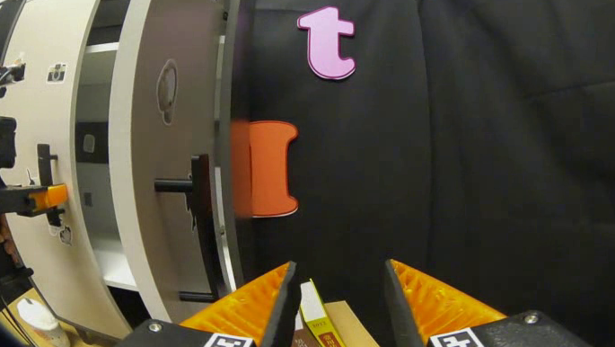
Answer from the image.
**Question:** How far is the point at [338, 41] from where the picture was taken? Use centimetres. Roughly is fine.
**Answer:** 59

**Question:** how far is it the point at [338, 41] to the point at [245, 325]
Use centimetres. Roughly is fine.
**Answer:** 65

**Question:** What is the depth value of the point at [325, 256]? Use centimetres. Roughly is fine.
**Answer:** 66

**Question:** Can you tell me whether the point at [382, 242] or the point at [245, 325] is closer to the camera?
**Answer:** point at [245, 325]

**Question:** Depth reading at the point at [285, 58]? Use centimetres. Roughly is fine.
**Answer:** 58

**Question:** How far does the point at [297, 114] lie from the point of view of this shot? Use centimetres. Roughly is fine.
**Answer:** 61

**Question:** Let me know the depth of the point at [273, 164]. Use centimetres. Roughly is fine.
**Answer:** 61

